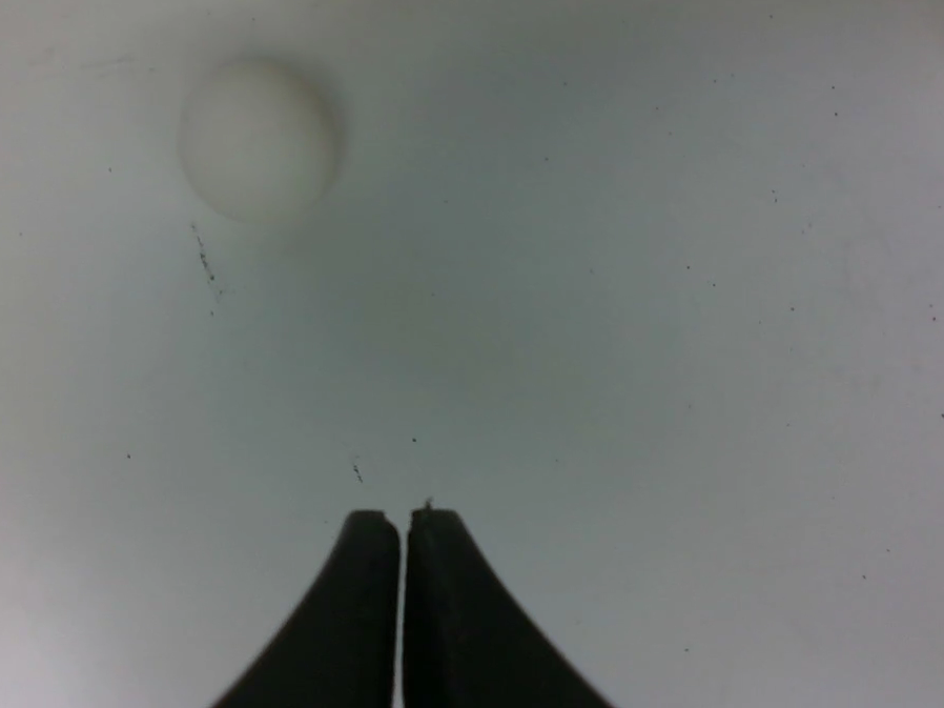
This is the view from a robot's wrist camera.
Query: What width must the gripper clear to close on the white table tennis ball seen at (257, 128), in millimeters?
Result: roughly 43mm
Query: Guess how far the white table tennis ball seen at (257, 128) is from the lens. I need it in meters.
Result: roughly 0.256m
